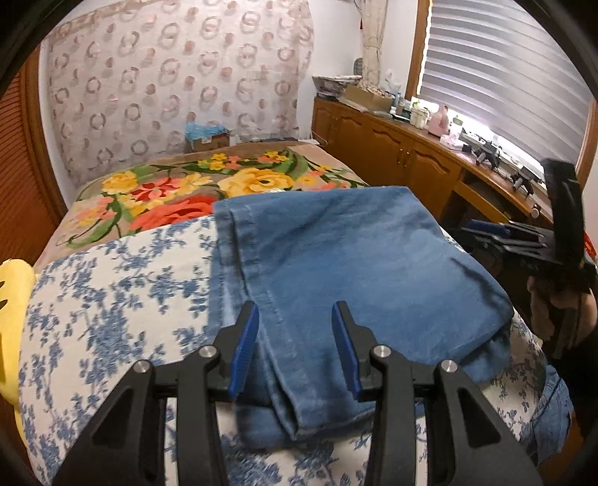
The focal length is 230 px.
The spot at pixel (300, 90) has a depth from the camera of 176.0cm.
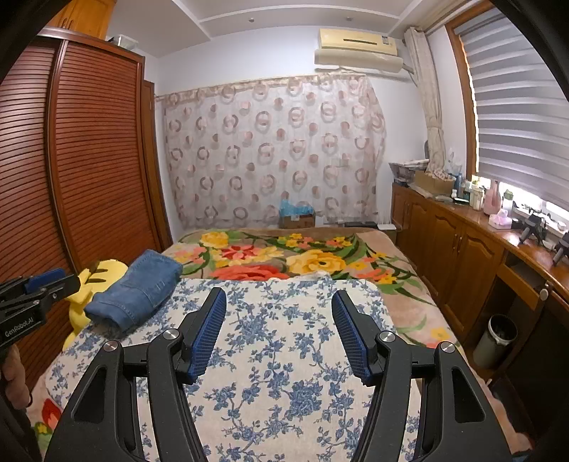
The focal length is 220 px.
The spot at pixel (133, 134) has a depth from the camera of 105.4cm.
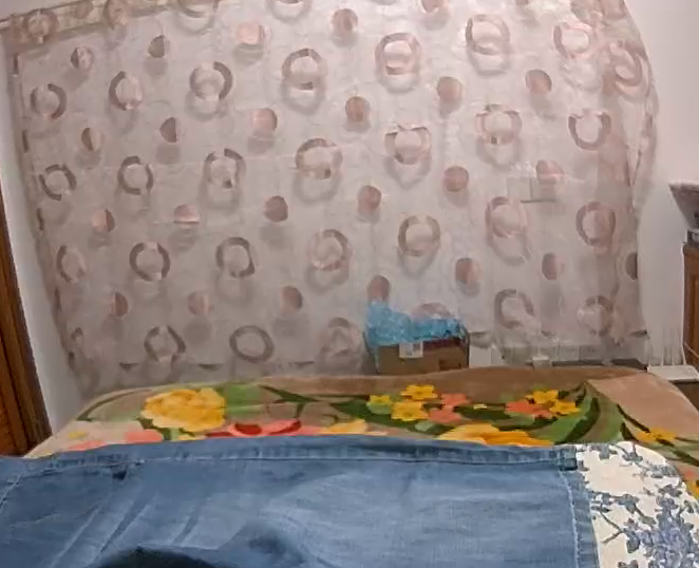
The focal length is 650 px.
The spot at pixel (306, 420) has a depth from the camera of 139.5cm.
